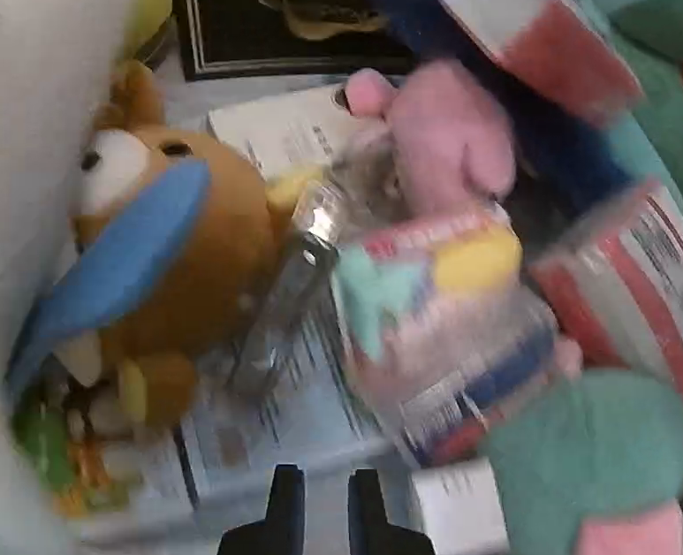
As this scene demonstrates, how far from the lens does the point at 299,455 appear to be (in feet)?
0.80

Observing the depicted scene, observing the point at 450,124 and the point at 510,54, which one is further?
the point at 450,124

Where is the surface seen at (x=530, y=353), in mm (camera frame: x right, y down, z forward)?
(76, 29, 206)

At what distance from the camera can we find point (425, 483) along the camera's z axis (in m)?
0.20

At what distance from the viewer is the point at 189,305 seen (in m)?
0.22

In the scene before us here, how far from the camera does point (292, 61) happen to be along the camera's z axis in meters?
0.40

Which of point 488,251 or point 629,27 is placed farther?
point 629,27

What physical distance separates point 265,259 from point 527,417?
0.435 ft

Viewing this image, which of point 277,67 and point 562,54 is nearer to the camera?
point 562,54

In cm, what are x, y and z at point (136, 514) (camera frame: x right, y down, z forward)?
(-9.5, 10.8, 22.2)

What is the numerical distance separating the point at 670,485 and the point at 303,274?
0.18 m

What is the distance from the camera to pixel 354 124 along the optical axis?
34.1 centimetres

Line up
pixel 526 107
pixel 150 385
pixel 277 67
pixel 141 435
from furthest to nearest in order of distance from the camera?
pixel 277 67 > pixel 526 107 > pixel 141 435 > pixel 150 385

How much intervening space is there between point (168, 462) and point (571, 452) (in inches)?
7.20

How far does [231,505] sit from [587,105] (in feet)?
0.91

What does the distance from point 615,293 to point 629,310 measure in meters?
0.01

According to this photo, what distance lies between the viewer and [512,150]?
269 mm

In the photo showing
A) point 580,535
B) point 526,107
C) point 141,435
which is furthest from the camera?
point 526,107

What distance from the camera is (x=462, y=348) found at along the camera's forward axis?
0.20 metres

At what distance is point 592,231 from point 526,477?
11.9 cm

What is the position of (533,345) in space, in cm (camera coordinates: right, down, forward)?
(7.6, 2.5, 20.5)

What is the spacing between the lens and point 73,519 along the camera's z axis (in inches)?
8.57

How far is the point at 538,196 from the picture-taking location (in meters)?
0.31
